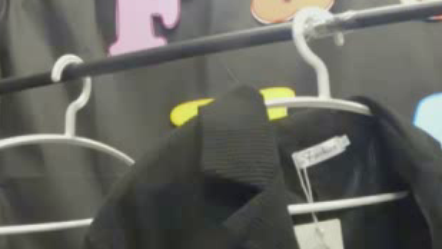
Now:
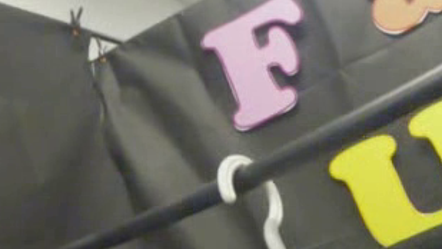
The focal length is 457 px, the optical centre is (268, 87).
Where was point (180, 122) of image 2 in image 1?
[65, 38]
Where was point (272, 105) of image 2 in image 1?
[142, 45]
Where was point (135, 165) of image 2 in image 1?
[14, 61]
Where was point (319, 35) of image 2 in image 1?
[203, 3]
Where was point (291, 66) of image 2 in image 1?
[170, 20]
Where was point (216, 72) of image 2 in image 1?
[109, 6]
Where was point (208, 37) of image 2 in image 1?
out of view
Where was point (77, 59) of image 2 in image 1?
out of view
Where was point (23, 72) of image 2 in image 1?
out of view
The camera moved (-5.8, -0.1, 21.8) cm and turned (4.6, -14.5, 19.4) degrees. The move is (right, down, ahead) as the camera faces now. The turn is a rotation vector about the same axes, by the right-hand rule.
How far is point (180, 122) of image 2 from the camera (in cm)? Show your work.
Match in image 1: (65, 38)
Lens distortion: too large to triangulate
Estimated depth: about 115.8 cm
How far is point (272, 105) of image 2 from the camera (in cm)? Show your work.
Match in image 1: (142, 45)
Lens distortion: too large to triangulate
Estimated depth: about 109.8 cm
